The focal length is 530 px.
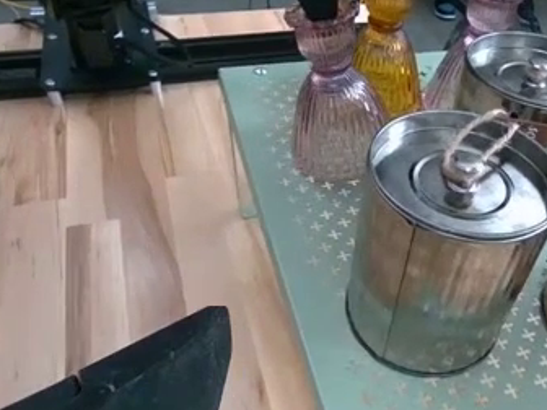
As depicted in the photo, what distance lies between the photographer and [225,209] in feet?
1.713

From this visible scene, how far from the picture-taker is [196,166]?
1.867ft

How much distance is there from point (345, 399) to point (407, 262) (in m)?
0.071

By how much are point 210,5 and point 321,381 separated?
108.50 inches

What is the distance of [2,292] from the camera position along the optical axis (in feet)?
1.511

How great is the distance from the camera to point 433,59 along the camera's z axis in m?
0.428

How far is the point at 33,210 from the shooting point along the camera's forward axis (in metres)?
0.528

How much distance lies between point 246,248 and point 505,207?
325mm

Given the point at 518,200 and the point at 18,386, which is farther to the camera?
the point at 18,386

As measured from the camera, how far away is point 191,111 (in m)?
0.643

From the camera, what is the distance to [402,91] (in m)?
0.358

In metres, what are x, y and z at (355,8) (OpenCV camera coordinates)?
(0.043, -0.102, 0.275)

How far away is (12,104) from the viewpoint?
25.70 inches

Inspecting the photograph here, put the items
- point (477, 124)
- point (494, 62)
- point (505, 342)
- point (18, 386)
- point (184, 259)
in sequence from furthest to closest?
point (184, 259), point (18, 386), point (494, 62), point (505, 342), point (477, 124)

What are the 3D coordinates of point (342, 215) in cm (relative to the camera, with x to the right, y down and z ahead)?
(4.0, 0.6, 29.9)

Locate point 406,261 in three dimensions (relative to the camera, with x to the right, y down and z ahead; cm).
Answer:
(4.8, 2.0, 18.6)

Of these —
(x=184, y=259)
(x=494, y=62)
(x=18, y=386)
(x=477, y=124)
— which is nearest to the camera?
(x=477, y=124)

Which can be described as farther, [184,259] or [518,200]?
[184,259]

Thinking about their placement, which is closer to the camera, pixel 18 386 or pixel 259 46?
pixel 18 386

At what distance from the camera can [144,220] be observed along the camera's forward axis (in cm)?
51.4

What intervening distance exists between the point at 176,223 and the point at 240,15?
16.69 inches

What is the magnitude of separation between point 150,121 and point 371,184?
1.553 ft
